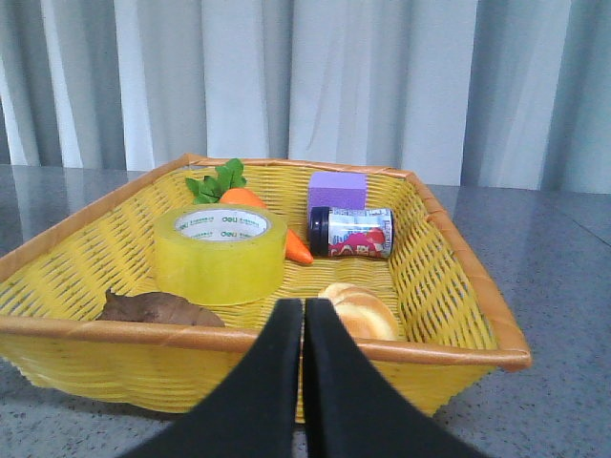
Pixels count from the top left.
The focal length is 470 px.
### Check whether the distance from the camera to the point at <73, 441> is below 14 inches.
Yep.

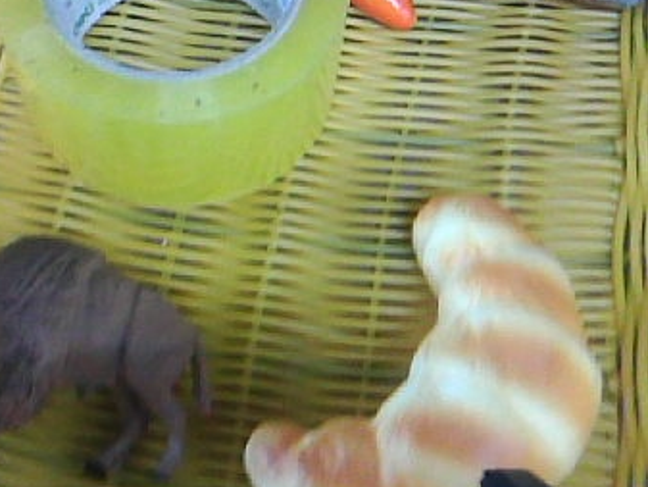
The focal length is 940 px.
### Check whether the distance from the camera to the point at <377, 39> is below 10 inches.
Nope.

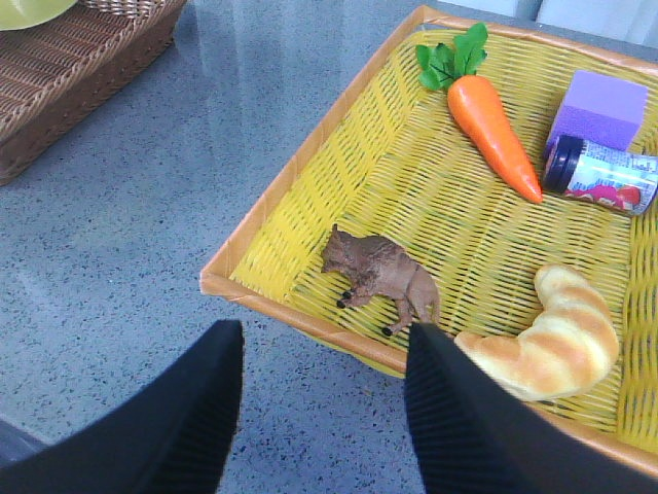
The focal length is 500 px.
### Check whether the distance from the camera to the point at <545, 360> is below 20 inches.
Yep.

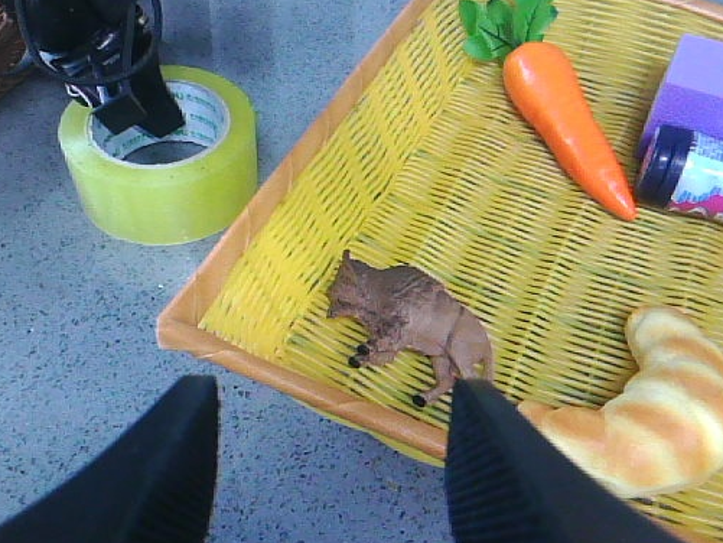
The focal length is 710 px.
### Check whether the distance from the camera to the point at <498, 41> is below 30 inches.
Yep.

